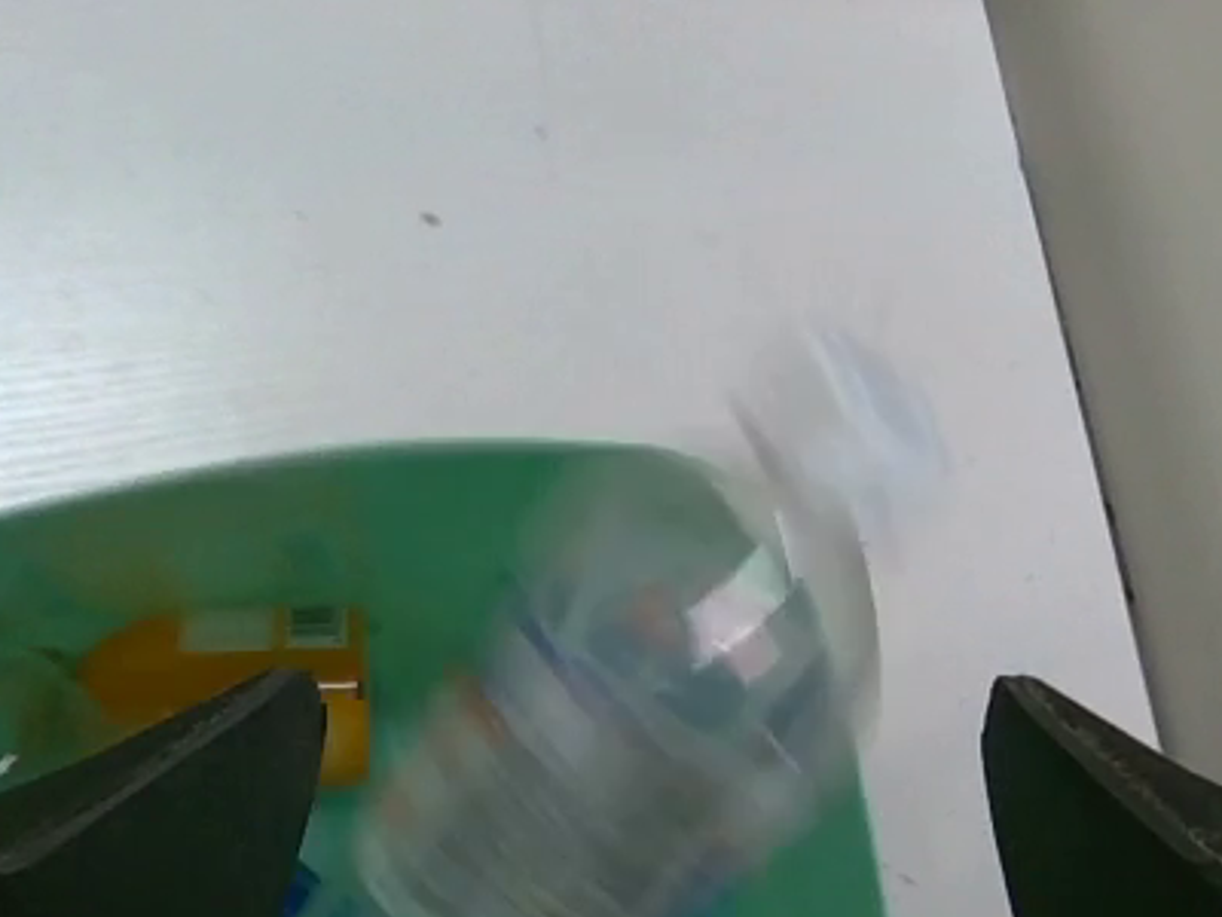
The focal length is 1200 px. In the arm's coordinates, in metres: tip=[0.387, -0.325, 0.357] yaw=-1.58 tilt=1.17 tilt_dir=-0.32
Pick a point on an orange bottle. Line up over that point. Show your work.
Orange bottle: pixel (166, 661)
Going straight down, the gripper lands at: (130, 757)
Offset right in the image: about -0.002 m
Offset up in the image: about 0.029 m
Image right, in the arm's axes = (cos(yaw), sin(yaw)) = (cos(-1.58), sin(-1.58)) = (-0.009, -1.000)
Image up, in the arm's axes = (-sin(yaw), cos(yaw)) = (1.000, -0.009)
Move = offset right * image right + offset up * image up = -0.002 * (-0.009, -1.000) + 0.029 * (1.000, -0.009) = (0.029, 0.002) m
Target = tip + move = (0.387, -0.325) + (0.029, 0.002) = (0.416, -0.323) m
Distance to move = sqrt(0.029^2 + 0.002^2) = 0.029 m
Lined up to begin with (within 0.02 m)? 0.029 >= 0.02, so no
